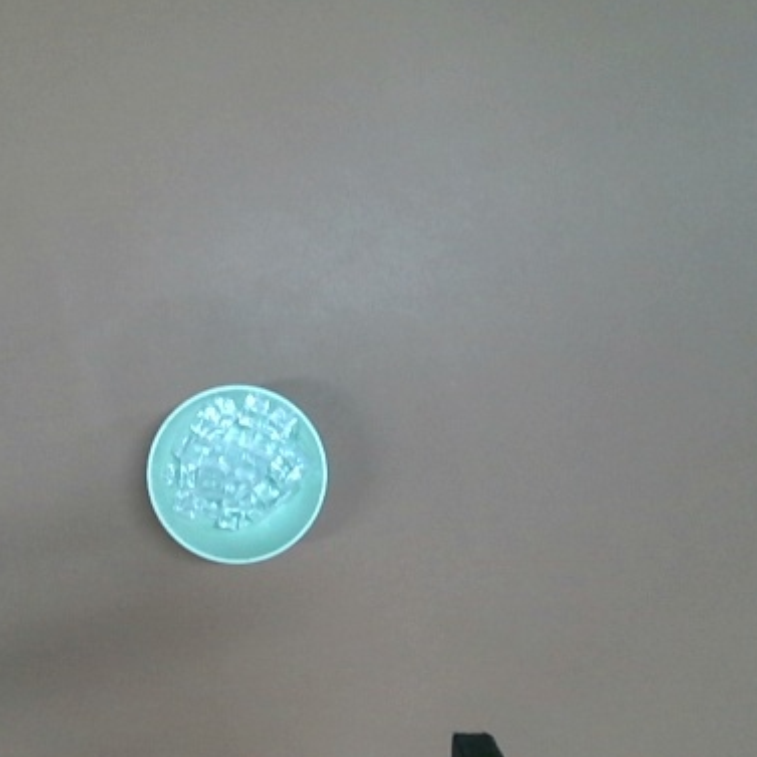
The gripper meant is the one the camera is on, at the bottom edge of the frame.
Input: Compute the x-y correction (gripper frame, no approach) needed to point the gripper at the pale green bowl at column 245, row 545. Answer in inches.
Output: Left by 0.3 inches; down by 2.1 inches.
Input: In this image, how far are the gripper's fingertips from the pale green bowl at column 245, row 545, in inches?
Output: About 17.4 inches.
